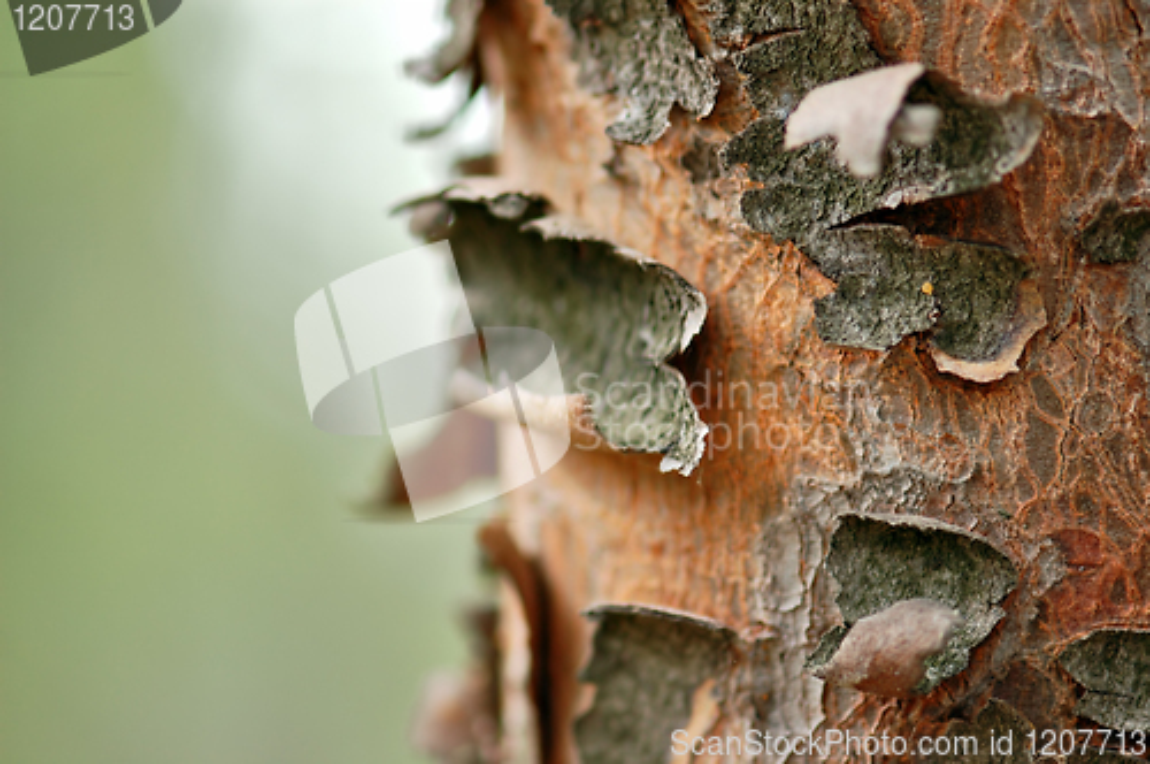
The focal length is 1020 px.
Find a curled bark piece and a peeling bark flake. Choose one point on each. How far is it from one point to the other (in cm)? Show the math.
Curled bark piece: pixel (907, 171), depth ≈ 16.1 cm
Peeling bark flake: pixel (902, 578), depth ≈ 17.0 cm
Difference in the image plane ≈ 6.6 cm
Depth difference = 17.0 - 16.1 = 0.9 cm
Total distance = sqrt(difference in the image plane^2 + depth difference^2) = sqrt(6.6^2 + 0.9^2) = 6.7 cm
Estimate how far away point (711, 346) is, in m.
0.189
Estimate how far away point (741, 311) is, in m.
0.185
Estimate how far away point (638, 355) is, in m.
0.195
